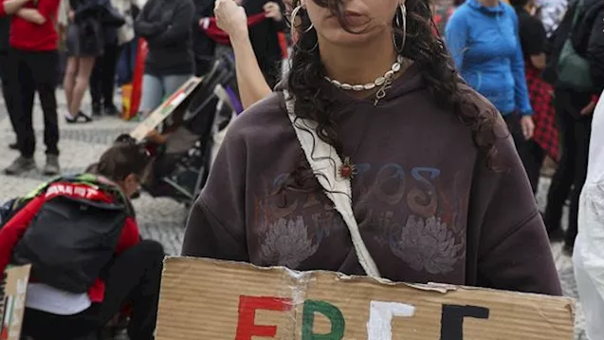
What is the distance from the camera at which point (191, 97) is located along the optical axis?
603cm

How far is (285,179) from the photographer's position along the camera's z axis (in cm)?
176

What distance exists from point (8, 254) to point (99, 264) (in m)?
0.41

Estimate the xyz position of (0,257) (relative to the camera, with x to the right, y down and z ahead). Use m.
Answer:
(-1.35, 0.39, 4.05)

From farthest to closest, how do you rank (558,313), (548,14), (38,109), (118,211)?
(38,109) → (548,14) → (118,211) → (558,313)

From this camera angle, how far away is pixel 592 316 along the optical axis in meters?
2.61

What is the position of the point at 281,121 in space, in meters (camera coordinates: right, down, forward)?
(-0.04, -0.10, 1.82)

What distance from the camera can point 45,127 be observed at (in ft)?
24.7

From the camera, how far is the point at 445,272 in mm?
1730

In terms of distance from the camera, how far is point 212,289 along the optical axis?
168 cm

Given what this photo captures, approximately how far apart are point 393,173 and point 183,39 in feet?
20.1

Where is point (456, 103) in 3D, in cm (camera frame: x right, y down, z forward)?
(30, -13, 174)

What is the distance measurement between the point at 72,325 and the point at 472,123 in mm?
2797

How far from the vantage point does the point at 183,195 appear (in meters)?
6.31

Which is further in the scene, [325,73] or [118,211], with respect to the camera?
[118,211]

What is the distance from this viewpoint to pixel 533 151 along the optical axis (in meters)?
7.05

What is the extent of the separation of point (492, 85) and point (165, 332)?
4.08 meters

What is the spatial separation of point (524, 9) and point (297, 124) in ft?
17.6

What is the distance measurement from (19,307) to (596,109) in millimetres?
2547

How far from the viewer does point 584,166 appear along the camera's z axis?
568cm

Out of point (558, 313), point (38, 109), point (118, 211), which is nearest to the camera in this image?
point (558, 313)

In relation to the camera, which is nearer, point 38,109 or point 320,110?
point 320,110

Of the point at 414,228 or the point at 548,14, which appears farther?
the point at 548,14
